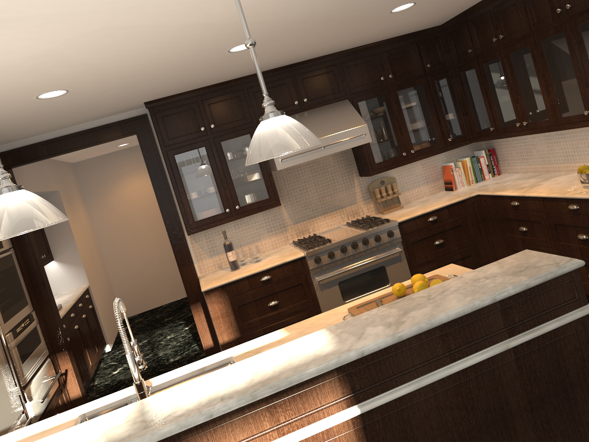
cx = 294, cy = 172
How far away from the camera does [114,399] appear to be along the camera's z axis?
246cm

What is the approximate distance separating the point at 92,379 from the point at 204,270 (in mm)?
2077

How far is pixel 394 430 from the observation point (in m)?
1.80

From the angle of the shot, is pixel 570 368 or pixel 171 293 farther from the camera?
pixel 171 293

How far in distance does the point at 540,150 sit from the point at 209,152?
311 centimetres

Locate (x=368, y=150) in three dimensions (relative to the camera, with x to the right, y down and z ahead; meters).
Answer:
(0.73, -0.22, 4.99)

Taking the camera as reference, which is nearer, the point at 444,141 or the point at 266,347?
the point at 266,347

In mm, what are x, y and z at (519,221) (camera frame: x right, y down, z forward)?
(1972, 428, 4447)

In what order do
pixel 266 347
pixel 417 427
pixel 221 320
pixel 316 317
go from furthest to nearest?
pixel 221 320, pixel 316 317, pixel 266 347, pixel 417 427

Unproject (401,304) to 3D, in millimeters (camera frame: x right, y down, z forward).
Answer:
(432, 531, 2047)

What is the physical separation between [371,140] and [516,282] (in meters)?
3.17

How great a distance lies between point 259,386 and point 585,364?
128 cm

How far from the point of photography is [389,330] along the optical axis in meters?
1.84

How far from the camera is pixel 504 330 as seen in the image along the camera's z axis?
190 centimetres

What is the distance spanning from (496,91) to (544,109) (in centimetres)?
59

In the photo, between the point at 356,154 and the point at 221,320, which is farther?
the point at 356,154

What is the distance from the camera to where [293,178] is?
512 centimetres

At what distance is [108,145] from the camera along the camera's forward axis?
7069 millimetres

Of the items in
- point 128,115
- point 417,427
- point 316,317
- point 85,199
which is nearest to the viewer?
point 417,427

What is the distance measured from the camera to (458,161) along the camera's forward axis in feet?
17.9

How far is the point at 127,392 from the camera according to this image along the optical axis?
2.49 meters

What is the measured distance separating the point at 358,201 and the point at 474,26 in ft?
6.62

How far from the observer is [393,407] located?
179 centimetres
